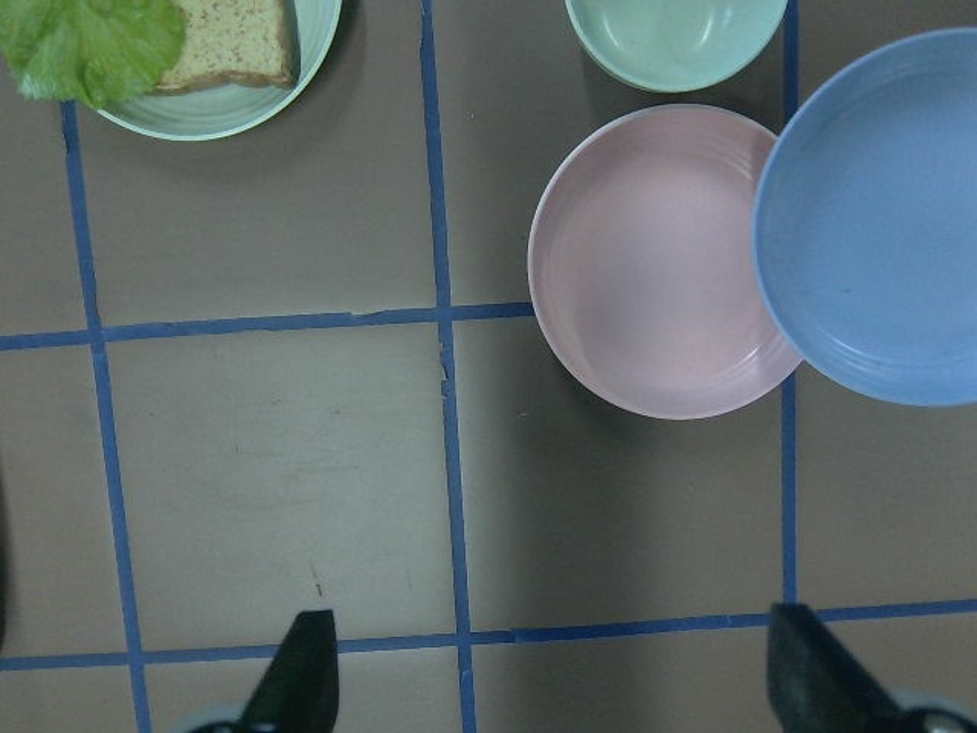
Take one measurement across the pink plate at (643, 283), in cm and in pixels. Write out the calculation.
True size ≈ 20.2 cm
Opposite edges: (641, 111), (675, 418)
Size in the image = √((675 − 641)² + (418 − 111)²) = 309 px
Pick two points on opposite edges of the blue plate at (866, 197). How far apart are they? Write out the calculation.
True size ≈ 17.2 cm
Opposite edges: (865, 57), (865, 393)
Size in the image = 393 − 57 = 336 px
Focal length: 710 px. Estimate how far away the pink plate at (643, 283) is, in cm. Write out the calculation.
Depth = focal length × true size / size in the image = 710 × 20.2 / 309 = 46.4 cm
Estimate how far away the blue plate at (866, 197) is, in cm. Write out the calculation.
Depth = focal length × true size / size in the image = 710 × 17.2 / 336 = 36.3 cm
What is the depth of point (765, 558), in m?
0.52
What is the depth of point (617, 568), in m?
0.52
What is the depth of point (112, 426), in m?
0.50
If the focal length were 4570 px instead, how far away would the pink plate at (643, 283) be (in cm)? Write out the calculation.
Depth = focal length × true size / size in the image = 4570 × 20.2 / 309 = 298.8 cm
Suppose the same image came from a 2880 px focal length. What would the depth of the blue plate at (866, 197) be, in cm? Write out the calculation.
Depth = focal length × true size / size in the image = 2880 × 17.2 / 336 = 147.4 cm
